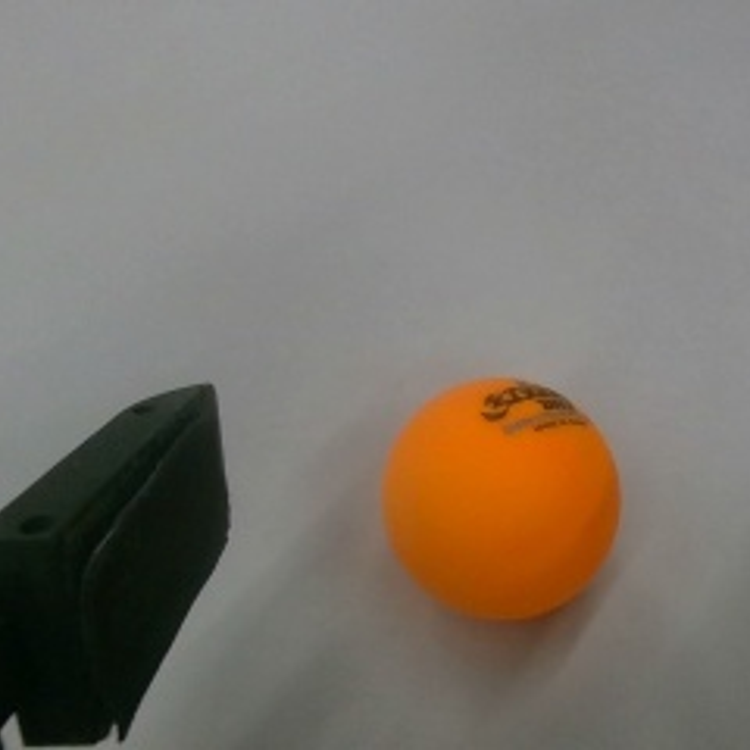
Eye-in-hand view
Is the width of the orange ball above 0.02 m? yep
